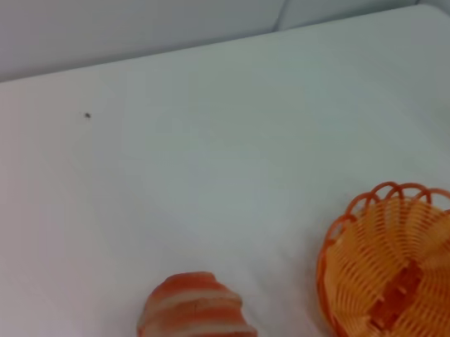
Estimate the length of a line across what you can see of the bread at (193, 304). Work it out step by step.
True size ≈ 5.3 cm
Edge pixels: (145, 304), (241, 304)
Apparent size = 241 - 145 = 96 px
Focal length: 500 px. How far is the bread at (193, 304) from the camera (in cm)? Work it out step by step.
Depth = focal length × true size / apparent size = 500 × 5.3 / 96 = 27.6 cm
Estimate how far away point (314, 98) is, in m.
0.53
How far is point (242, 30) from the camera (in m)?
0.57
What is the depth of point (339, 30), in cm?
66.4
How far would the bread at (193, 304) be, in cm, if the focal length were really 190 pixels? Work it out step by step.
Depth = focal length × true size / apparent size = 190 × 5.3 / 96 = 10.5 cm
